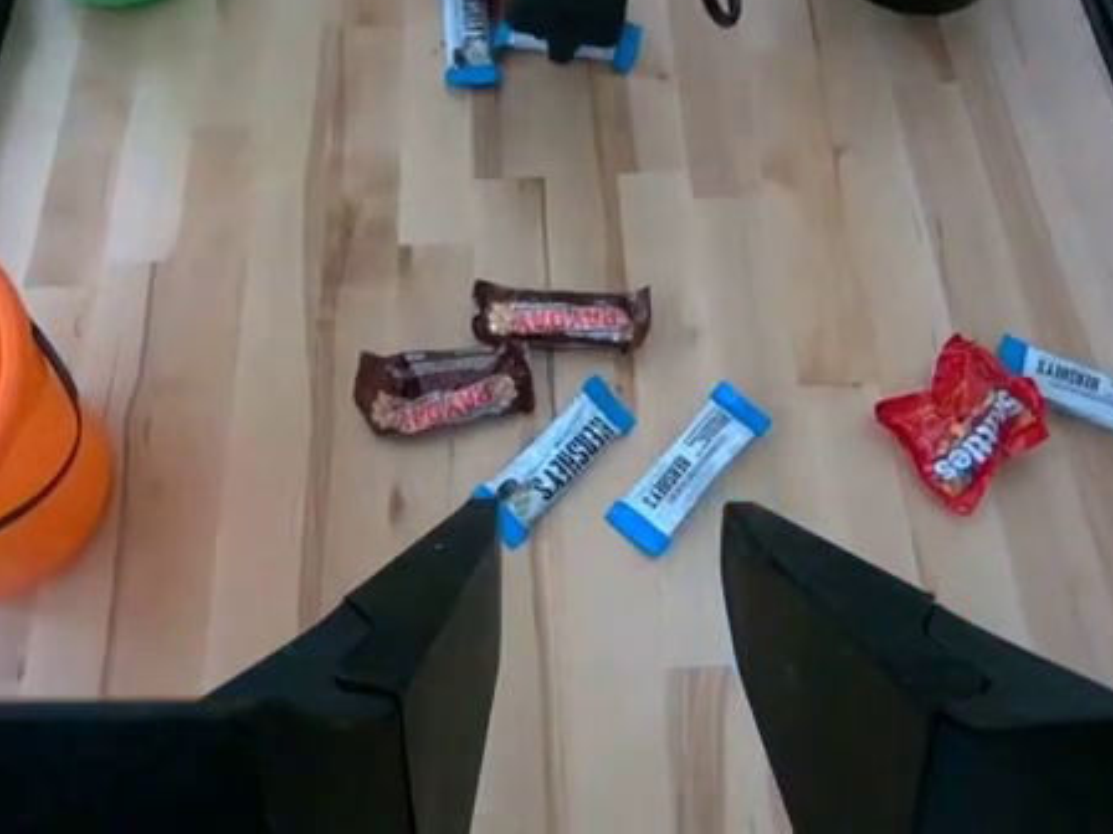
Q1. What is the distance between the camera and the dark brown candy at column 426, row 388? I need it in m. Return JSON.
A1. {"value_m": 0.42}

Q2. Need to know how long the dark brown candy at column 426, row 388 is before moving on. I need it in m. Return JSON.
A2. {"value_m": 0.09}

Q3. Quick check: width of the dark brown candy at column 426, row 388? I need it in m. Return JSON.
A3. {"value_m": 0.04}

